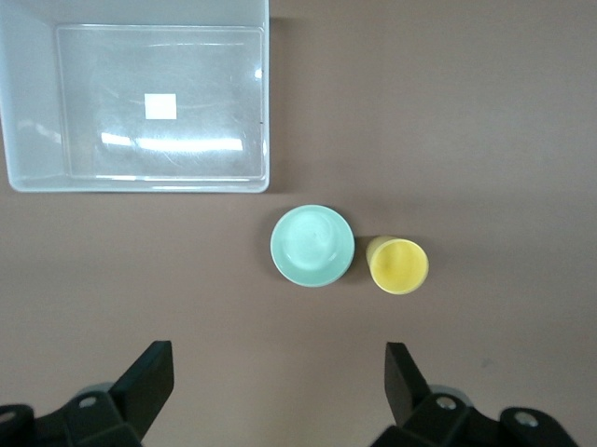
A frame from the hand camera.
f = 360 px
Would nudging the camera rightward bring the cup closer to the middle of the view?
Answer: Yes.
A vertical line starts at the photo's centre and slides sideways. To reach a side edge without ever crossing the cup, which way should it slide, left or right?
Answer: Left.
